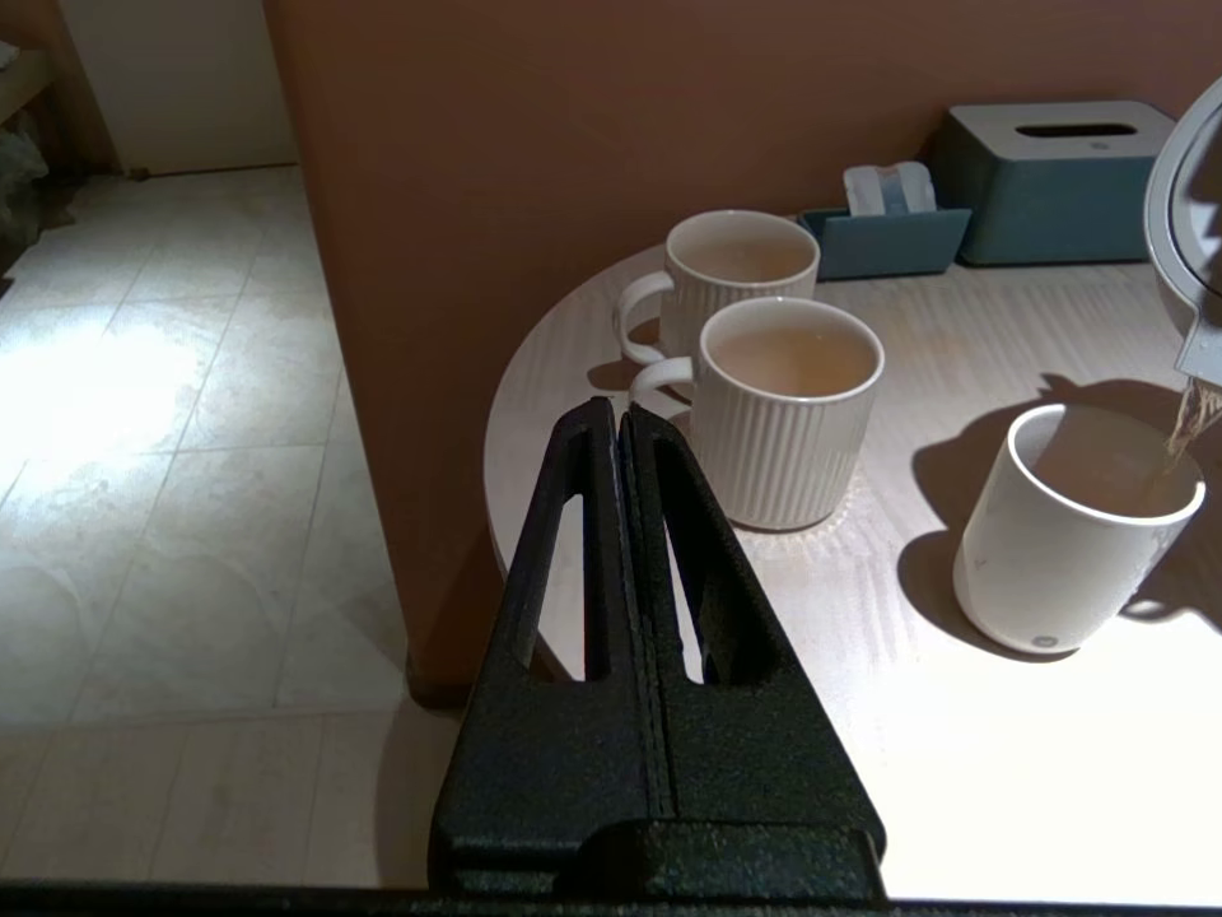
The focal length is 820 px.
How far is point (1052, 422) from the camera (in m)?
0.37
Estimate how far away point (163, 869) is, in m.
1.02
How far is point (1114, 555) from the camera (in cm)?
32.8
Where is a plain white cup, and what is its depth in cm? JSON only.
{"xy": [1068, 530], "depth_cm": 33.2}
